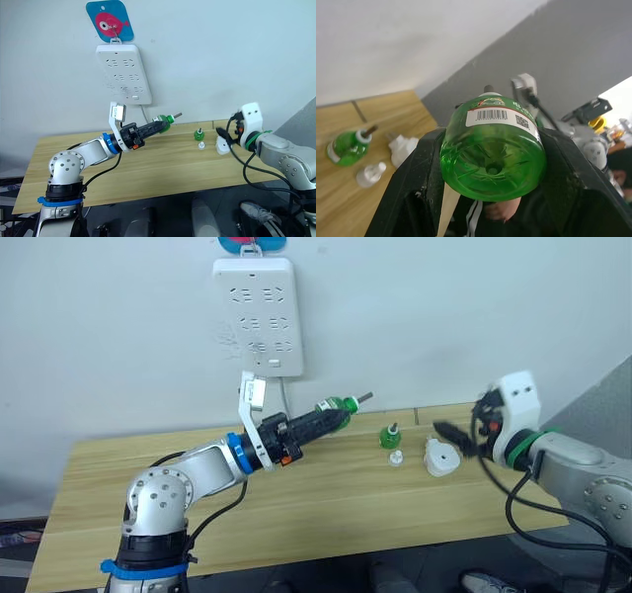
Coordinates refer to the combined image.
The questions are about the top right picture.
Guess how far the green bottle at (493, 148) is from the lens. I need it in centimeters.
7.3
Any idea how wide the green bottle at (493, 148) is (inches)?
1.7
